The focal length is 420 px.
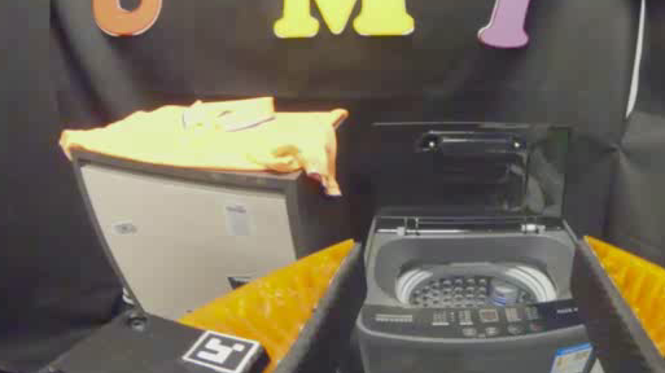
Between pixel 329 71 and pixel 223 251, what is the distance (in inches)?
25.67

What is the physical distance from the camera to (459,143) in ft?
2.254

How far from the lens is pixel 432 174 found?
73.0 centimetres

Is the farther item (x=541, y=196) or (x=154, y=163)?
(x=541, y=196)

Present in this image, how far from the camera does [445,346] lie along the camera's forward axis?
1.778ft

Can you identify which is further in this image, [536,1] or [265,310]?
[536,1]

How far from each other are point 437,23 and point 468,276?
0.686 m

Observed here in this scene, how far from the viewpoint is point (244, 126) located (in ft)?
2.184

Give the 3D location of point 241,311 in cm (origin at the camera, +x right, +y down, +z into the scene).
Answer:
(-3.0, 4.4, 12.1)

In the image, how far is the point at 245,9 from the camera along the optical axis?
0.975 meters

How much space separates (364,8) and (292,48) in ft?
0.717

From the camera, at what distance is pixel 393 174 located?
2.436 feet

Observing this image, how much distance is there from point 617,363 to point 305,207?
0.450 metres

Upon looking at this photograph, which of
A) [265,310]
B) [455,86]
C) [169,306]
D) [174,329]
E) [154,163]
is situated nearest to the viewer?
[174,329]

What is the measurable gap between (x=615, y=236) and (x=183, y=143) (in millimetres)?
1050

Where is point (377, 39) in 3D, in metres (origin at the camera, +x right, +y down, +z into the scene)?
(0.101, -0.411, 0.965)

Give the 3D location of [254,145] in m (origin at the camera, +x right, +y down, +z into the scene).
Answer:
(-0.111, -0.060, 0.582)

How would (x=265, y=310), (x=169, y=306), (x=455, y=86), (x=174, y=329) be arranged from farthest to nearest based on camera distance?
(x=455, y=86)
(x=169, y=306)
(x=265, y=310)
(x=174, y=329)

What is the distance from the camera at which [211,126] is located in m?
0.665

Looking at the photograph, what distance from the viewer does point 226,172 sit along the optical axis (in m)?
0.499

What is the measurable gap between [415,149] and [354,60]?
1.366ft

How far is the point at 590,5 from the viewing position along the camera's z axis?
79.5cm

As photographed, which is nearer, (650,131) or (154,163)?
(154,163)
